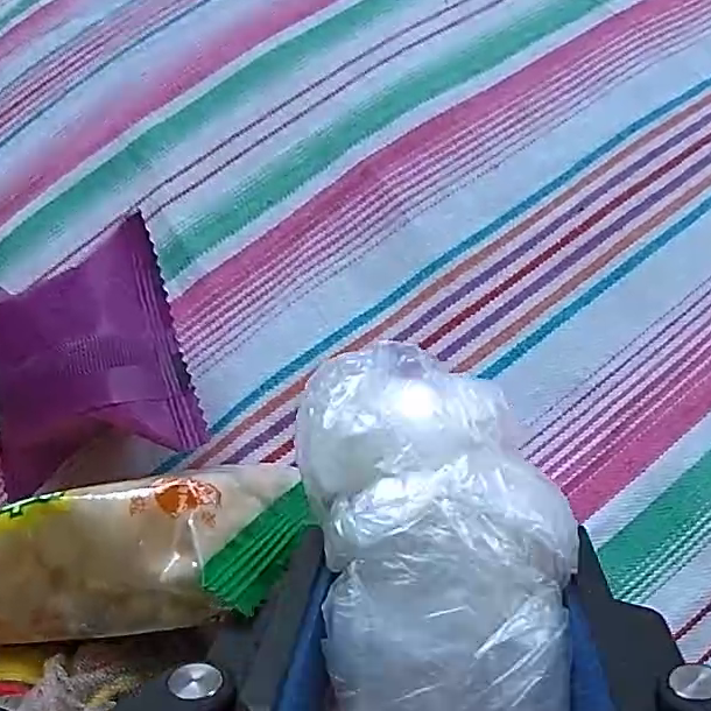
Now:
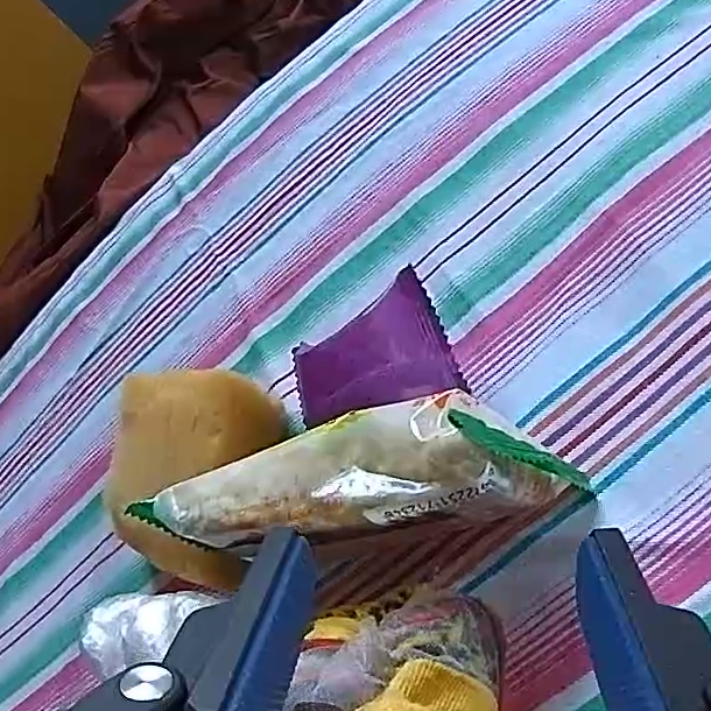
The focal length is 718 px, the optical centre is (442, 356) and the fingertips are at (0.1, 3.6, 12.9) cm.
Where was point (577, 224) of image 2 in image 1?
[327, 173]
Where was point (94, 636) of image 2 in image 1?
out of view
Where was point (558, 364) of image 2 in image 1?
[292, 335]
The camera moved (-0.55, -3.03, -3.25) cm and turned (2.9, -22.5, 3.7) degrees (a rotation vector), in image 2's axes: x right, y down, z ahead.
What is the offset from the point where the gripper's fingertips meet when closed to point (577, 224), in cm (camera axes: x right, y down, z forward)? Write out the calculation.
Match in image 1: (327, 173)
Lens distortion: too large to triangulate
Estimated depth ≈ 22.7 cm
Right of the camera ≈ 4.4 cm
Down from the camera ≈ -4.3 cm
From the fingertips = (right, down, depth) - fingertips = (4.4, -4.3, 22.7) - (0.1, 3.6, 12.9) = (4.3, -7.9, 9.8) cm
Between the fingers? no
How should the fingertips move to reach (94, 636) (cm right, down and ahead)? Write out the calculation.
Match in image 1: out of view, so can't triangulate
Estimated depth ≈ 19.8 cm
Right of the camera ≈ -11.1 cm
Down from the camera ≈ 9.0 cm
From the fingertips = (right, down, depth) - fingertips = (-11.1, 9.0, 19.8) - (0.1, 3.6, 12.9) = (-11.2, 5.4, 6.9) cm
Between the fingers? no
